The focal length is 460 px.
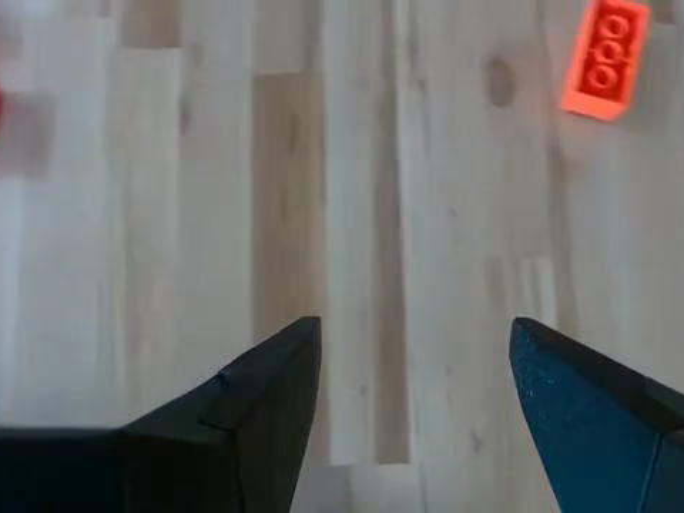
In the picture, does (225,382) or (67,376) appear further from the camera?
(67,376)

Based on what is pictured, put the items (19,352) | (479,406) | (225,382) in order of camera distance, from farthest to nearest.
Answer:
(19,352), (479,406), (225,382)

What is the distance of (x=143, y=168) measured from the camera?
0.284 m

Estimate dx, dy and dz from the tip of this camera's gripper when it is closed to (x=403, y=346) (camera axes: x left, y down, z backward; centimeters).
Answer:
(-1.6, 3.2, -15.3)

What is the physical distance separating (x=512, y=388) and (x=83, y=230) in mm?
265

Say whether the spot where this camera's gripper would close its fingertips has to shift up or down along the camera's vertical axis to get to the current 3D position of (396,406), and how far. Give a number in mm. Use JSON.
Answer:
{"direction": "down", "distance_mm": 65}

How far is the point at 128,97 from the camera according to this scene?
0.951 ft

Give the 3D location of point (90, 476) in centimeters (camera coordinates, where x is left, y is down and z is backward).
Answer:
(1.9, 1.7, -3.7)

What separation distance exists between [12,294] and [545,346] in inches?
11.76

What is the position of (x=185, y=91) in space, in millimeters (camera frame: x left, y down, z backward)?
(94, -99, -288)

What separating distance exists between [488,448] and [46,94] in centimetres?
33.4

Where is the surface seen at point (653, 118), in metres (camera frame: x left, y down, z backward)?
(-0.191, -0.085, -0.267)

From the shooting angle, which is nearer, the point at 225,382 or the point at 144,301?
the point at 225,382

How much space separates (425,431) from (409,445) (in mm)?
12

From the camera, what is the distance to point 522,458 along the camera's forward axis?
250mm

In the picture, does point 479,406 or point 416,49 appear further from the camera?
point 416,49

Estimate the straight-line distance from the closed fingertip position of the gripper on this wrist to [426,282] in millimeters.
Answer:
160

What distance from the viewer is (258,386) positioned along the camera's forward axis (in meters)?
0.071

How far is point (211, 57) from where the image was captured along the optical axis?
11.40 inches

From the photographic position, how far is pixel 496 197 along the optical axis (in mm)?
268

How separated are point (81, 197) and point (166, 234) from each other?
55 mm

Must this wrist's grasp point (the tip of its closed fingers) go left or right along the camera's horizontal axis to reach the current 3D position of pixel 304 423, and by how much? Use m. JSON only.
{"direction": "left", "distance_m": 0.027}

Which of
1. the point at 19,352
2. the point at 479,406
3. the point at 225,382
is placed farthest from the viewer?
the point at 19,352

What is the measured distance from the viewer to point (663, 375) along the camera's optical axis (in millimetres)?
249

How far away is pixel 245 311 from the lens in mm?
270

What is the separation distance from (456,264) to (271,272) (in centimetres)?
10.8

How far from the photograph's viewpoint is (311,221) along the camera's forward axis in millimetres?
273
